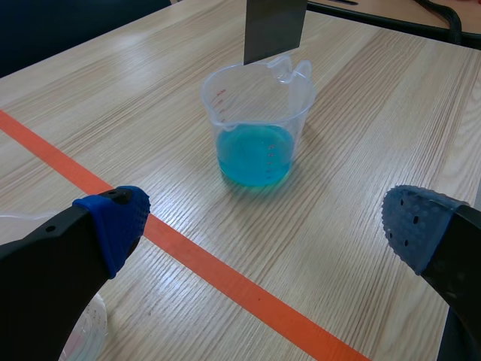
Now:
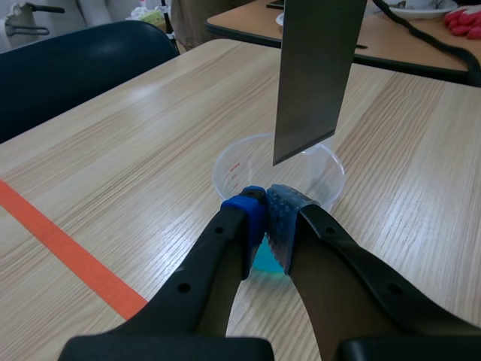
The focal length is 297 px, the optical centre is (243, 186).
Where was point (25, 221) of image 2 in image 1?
[28, 144]
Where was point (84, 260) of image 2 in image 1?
[85, 176]
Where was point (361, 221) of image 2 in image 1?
[333, 150]
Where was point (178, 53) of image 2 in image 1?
[170, 3]
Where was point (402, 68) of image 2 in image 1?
[389, 24]
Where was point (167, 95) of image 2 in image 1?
[160, 41]
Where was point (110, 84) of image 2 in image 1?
[103, 31]
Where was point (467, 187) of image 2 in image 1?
[430, 127]
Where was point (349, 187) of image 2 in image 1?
[325, 124]
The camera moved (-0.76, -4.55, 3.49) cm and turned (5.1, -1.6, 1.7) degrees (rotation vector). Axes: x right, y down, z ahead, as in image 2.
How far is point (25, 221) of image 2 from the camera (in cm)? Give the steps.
Same point in image 1: (28, 144)
Lens distortion: small
With the camera's turn undone = (28, 144) rotated by (-5.1, 1.6, -1.7) degrees = (41, 177)
Disparity in y = 177 - 221 = -44 px
Pixels from centre = 177 - 186 = -9 px
Depth = (focal length · move down - pixels from centre · move ahead) / disparity = (297 · (-4.55) - (-9) · 3.49) / (-44) = (-1351.35 - (-31.41)) / (-44) = -1319.94 / (-44) = 30.0 cm
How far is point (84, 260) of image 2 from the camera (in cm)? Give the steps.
Same point in image 1: (85, 176)
Lens distortion: small
With the camera's turn undone = (85, 176) rotated by (-5.1, 1.6, -1.7) degrees = (95, 207)
Disparity in y = 207 - 260 = -53 px
Pixels from centre = 207 - 186 = 21 px
Depth = (focal length · move down - pixels from centre · move ahead) / disparity = (297 · (-4.55) - 21 · 3.49) / (-53) = (-1351.35 - 73.29) / (-53) = -1424.64 / (-53) = 26.9 cm
